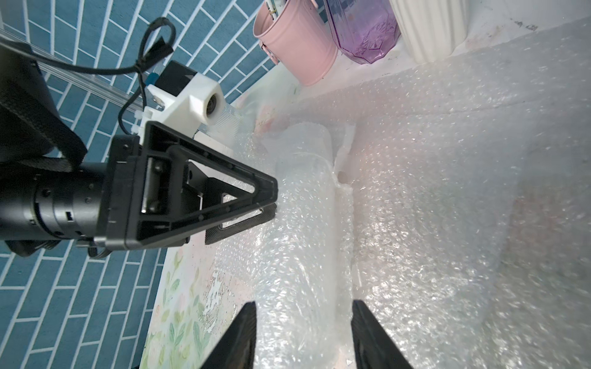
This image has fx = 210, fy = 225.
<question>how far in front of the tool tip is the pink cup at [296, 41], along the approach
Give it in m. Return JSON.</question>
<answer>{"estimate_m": 0.32}</answer>
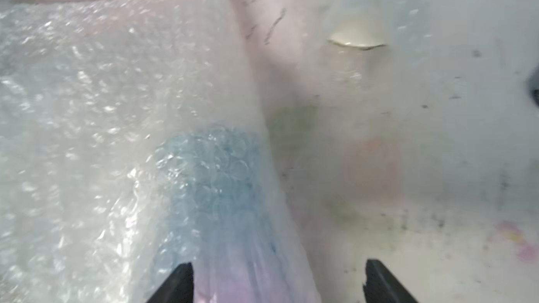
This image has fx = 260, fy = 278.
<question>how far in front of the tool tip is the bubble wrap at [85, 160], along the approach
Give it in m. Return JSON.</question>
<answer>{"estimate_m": 0.10}</answer>
